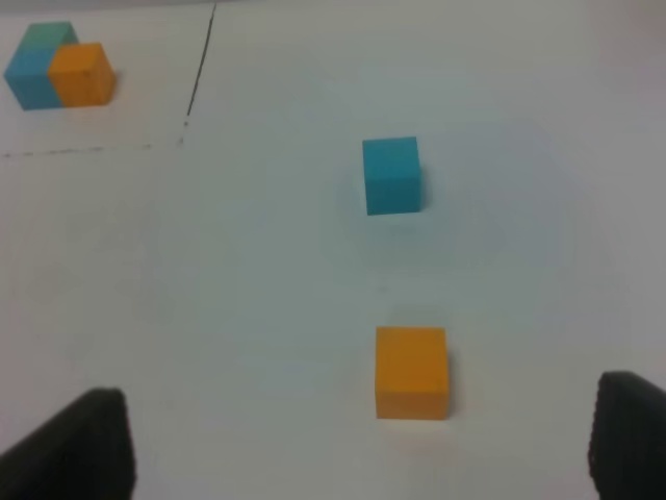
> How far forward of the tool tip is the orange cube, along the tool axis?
19.4 cm.
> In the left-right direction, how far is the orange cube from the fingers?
4.5 cm right.
